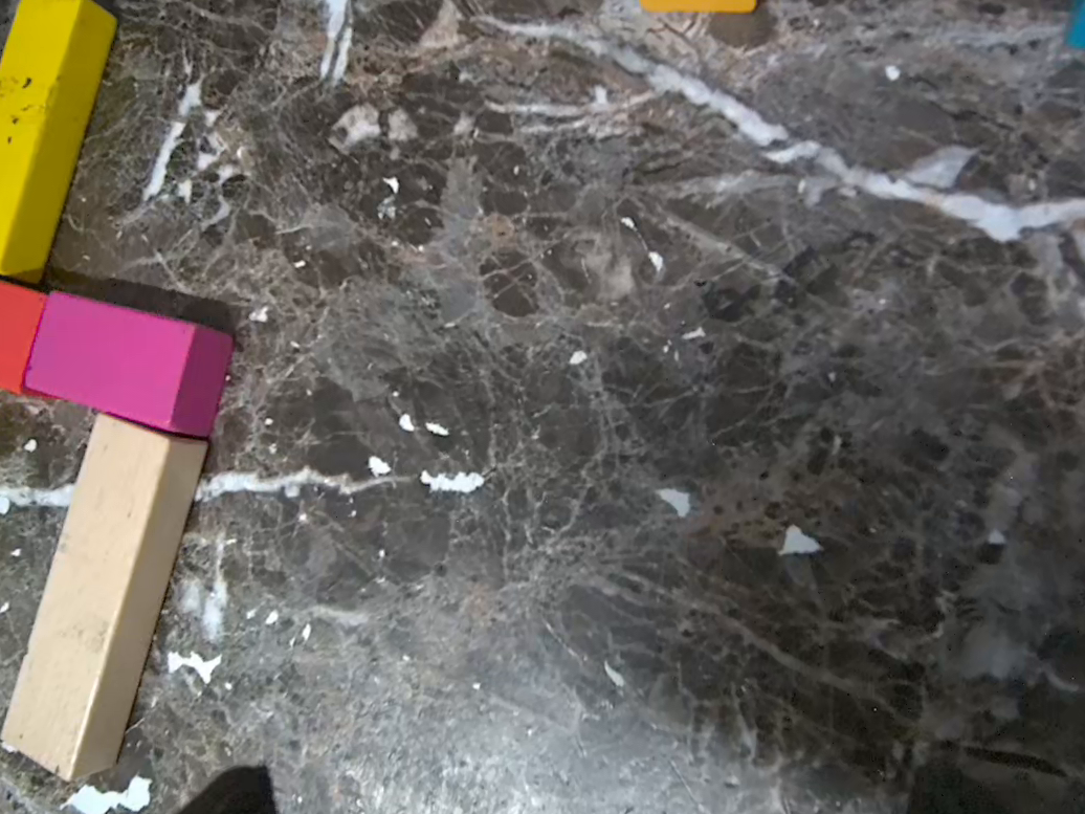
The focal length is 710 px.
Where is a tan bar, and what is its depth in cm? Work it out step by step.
Pixel: (142, 468)
Opposite edges: (46, 583), (157, 616)
Apparent span = √((157 − 46)² + (616 − 583)²) = 116 px
Physical span ≈ 3.3 cm
Distance from the camera = focal length × physical span / apparent span = 710 × 3.3 / 116 = 20.2 cm
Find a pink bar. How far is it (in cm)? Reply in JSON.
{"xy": [128, 364], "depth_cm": 20.3}
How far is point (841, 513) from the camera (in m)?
0.154
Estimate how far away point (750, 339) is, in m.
0.165
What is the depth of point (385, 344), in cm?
19.4
